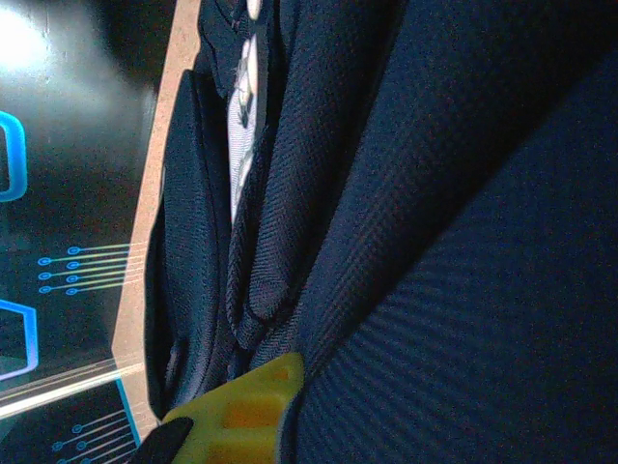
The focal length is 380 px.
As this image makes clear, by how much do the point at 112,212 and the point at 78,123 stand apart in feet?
0.530

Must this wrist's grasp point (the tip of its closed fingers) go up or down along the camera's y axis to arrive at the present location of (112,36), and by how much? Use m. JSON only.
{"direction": "up", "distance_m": 0.251}

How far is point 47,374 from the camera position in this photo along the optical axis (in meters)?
0.809

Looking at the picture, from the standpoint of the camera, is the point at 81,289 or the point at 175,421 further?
the point at 81,289

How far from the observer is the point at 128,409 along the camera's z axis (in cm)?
86.9

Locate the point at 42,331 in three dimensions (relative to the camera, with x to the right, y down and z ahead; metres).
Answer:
(-0.498, 0.177, 0.696)

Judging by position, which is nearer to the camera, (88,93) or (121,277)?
(88,93)

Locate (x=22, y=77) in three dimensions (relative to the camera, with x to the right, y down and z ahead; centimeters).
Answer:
(-30.1, -16.5, 39.1)

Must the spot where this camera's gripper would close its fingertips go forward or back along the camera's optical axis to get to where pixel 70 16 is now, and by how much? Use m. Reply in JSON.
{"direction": "forward", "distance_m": 0.281}

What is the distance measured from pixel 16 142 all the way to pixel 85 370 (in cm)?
62.1

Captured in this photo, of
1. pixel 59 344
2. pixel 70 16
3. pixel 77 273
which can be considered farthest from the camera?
pixel 59 344

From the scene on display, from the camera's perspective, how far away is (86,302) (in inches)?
27.57

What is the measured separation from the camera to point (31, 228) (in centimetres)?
52.6

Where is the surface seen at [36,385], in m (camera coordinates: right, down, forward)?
(-0.587, 0.319, 0.800)

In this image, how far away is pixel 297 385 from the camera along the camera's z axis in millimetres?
75

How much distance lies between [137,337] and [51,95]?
17.50 inches

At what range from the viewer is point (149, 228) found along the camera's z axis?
565 mm

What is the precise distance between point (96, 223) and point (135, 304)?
170mm

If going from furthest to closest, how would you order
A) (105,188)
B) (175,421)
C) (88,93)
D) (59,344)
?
1. (59,344)
2. (105,188)
3. (88,93)
4. (175,421)

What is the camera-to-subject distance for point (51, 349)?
75.1 cm

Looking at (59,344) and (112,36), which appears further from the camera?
(59,344)

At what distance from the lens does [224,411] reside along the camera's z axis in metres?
0.066

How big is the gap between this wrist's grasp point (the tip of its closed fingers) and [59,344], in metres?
0.853

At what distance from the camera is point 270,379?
77mm

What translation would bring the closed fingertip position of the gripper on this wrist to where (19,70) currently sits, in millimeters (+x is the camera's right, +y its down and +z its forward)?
(-300, -205, 292)

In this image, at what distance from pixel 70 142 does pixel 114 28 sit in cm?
15.3

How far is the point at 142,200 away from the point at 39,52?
234 mm
